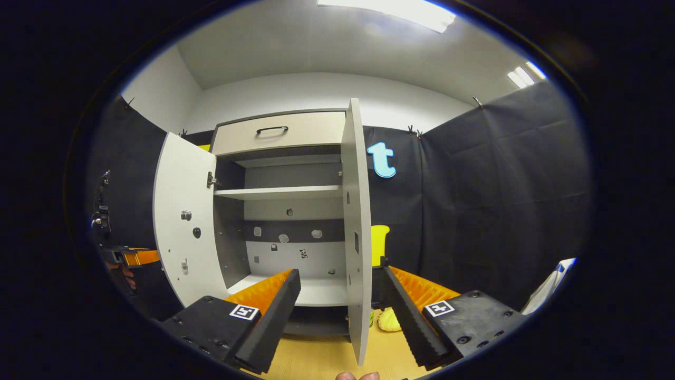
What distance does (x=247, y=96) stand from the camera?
1292 millimetres

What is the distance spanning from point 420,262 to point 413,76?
2328 millimetres

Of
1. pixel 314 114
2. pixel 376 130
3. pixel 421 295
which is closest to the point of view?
pixel 421 295

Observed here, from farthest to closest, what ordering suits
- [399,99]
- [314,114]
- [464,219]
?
[399,99] > [464,219] > [314,114]

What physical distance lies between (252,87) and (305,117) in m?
1.544

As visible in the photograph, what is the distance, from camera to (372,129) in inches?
41.29

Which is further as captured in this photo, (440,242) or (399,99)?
(399,99)

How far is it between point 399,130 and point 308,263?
3.719ft

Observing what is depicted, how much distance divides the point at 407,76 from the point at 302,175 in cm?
208.9

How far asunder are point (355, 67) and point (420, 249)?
215.9 cm

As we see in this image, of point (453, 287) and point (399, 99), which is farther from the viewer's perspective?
point (399, 99)

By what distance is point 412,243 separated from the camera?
87.2 centimetres

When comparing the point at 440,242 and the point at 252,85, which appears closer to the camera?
the point at 440,242

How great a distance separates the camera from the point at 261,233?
0.705m

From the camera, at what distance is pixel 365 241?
0.240 m

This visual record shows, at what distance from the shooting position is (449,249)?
0.729 meters

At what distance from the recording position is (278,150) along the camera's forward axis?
49.3cm

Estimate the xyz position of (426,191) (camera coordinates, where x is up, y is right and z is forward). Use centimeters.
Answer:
(1.9, 53.5, 93.4)

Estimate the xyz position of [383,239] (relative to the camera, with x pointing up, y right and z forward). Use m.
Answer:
(-0.263, 0.225, 0.813)

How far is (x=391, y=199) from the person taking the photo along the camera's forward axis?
888 millimetres

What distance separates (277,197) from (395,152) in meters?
0.762

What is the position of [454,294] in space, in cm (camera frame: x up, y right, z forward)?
(-7.4, 7.5, 7.2)

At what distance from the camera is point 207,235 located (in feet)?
1.271
